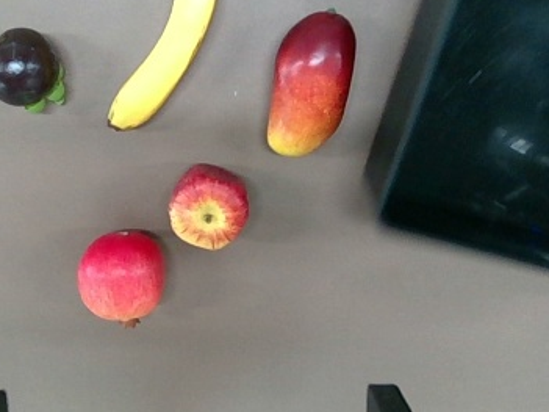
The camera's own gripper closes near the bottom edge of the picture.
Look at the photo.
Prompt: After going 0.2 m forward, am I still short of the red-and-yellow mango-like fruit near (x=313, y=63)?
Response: Yes.

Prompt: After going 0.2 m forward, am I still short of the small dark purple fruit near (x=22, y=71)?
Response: Yes.

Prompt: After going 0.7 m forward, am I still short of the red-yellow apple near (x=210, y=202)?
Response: No.

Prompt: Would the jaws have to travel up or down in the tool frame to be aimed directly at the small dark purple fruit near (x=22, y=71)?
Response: up

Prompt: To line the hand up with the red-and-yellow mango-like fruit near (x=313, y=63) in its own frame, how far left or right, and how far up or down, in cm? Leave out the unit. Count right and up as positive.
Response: [+7.4, +11.8]

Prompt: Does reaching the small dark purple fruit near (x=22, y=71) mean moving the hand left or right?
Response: left

